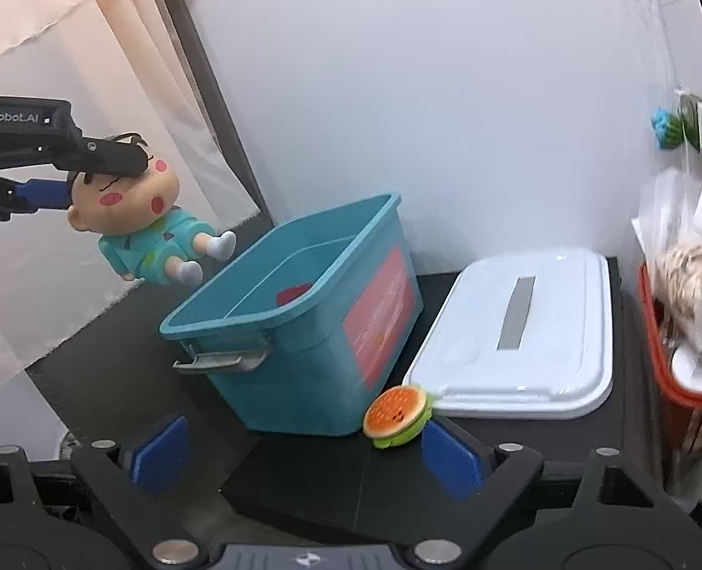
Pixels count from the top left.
Input: Tell me the distance from the camera to pixel (18, 329).
a) 194 mm
b) 116 mm
c) 323 mm
Output: c) 323 mm
Input: I need the actual distance from pixel (613, 344) to pixel (645, 170), not the on-screen one.
a) 222 mm
b) 359 mm
Output: a) 222 mm
Input: How much distance separates the camera from pixel (645, 170)?
a) 224 mm
b) 430 mm
c) 117 mm
Output: b) 430 mm
